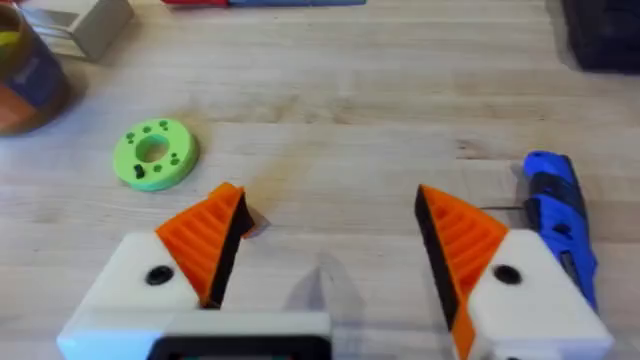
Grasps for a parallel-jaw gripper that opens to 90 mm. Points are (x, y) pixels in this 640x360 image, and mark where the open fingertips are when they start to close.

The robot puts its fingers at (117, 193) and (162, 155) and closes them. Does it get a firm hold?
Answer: Yes

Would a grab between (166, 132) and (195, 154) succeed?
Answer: No

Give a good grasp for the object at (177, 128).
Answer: [[161, 156], [199, 130]]

